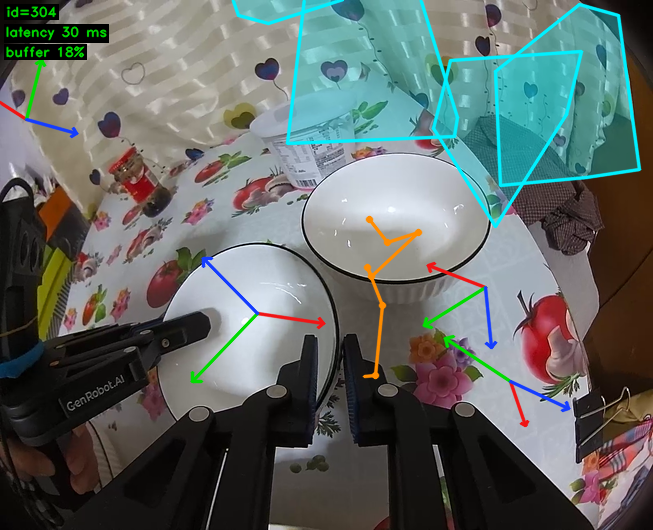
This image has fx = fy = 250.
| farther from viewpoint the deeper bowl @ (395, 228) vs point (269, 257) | The deeper bowl @ (395, 228) |
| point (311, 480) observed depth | 12 cm |
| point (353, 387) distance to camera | 8 cm |
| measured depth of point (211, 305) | 15 cm |
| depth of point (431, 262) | 18 cm |
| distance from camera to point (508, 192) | 36 cm |
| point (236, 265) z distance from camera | 15 cm |
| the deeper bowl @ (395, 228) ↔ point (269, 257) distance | 10 cm |
